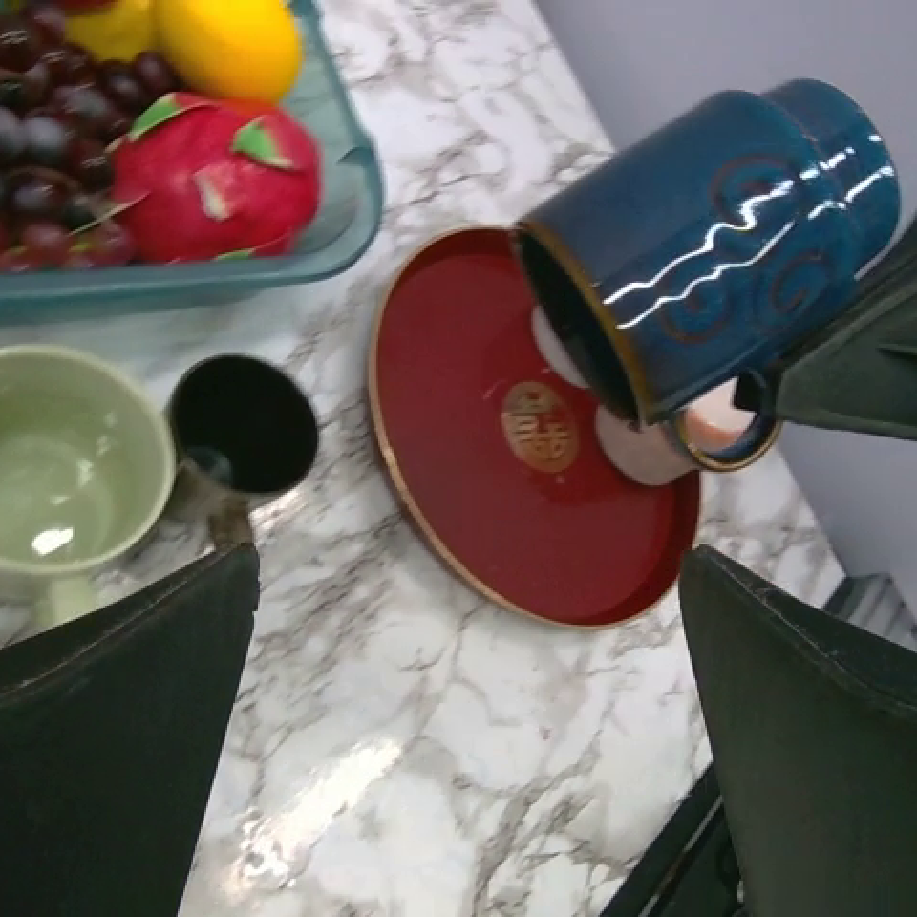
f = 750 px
**With only leftward moves allowed in the camera's view, which of the dark mug at (245, 428) or the small blue glazed ceramic mug at (719, 237) should be moved to close the gap between them?
A) the dark mug B) the small blue glazed ceramic mug**
B

**If the two objects were slid sideways until they lined up along the camera's line of sight, which would block the other from view, the small blue glazed ceramic mug at (719, 237) or the dark mug at (245, 428)?
A) the small blue glazed ceramic mug B) the dark mug**
A

**If the photo were rotated 180 degrees, which side of the small blue glazed ceramic mug at (719, 237) would the dark mug at (245, 428) be on, right or left?
A) left B) right**
B

**If objects were handed over in order from the top of the image to the bottom, which of the small blue glazed ceramic mug at (719, 237) or the dark mug at (245, 428) would be handed over last?
A) the small blue glazed ceramic mug B) the dark mug**
B

